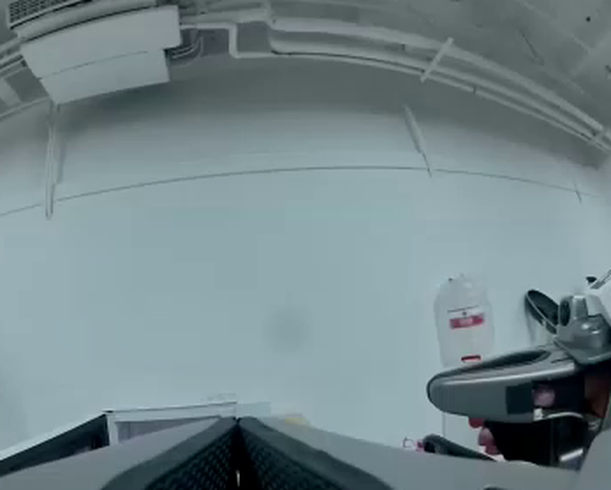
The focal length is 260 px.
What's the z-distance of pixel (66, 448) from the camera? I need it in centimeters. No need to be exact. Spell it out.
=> twenty-five centimetres
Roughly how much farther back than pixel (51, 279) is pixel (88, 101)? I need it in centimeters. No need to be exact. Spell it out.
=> forty-seven centimetres
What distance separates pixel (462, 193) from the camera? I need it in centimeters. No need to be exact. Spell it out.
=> two hundred one centimetres
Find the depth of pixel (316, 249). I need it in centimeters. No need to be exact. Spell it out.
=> one hundred fifty-two centimetres
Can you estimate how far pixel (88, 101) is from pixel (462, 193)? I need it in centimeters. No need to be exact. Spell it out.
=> two hundred eighty-nine centimetres
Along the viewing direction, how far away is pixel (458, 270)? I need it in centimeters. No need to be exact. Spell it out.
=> one hundred seventy-five centimetres
